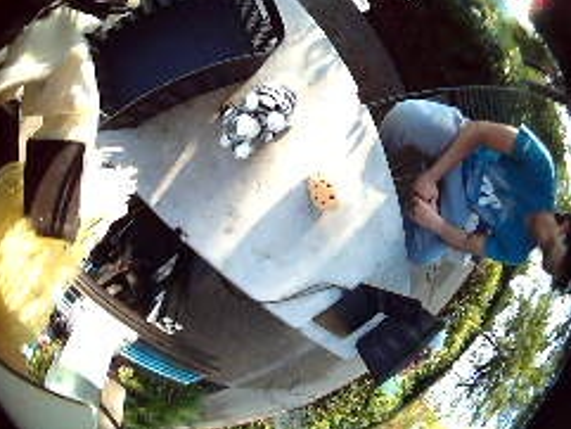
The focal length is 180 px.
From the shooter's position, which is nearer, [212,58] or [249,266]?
[212,58]

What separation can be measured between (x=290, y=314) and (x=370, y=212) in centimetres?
45.9

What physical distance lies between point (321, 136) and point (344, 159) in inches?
3.78

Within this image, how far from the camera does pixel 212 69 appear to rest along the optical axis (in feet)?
0.630

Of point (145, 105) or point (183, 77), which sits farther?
point (145, 105)

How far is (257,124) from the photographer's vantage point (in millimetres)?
305

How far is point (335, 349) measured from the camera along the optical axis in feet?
2.838

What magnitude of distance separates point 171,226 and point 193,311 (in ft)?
3.438

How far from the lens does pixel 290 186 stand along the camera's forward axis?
43.0 cm

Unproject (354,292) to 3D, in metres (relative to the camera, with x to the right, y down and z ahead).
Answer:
(0.278, 0.309, 0.655)

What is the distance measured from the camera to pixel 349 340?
86.4 cm

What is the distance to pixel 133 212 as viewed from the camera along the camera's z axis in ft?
1.350

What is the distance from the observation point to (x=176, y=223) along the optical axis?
1.240ft

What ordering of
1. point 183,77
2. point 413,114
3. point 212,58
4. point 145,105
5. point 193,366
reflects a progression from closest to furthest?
point 183,77 < point 145,105 < point 212,58 < point 193,366 < point 413,114

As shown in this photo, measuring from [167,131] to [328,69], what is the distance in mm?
408

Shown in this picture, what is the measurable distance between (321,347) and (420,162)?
6.851 feet

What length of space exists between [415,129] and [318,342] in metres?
0.993

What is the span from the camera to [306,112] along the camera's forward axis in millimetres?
383

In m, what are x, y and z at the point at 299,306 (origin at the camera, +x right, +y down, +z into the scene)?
(0.057, 0.337, 0.608)

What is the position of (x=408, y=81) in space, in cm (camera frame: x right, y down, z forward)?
(97.3, -100.3, 99.4)

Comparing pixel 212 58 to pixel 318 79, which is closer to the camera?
pixel 212 58

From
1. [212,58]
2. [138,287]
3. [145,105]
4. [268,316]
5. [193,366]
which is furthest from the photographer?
[268,316]

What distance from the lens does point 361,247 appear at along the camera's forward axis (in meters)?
0.592
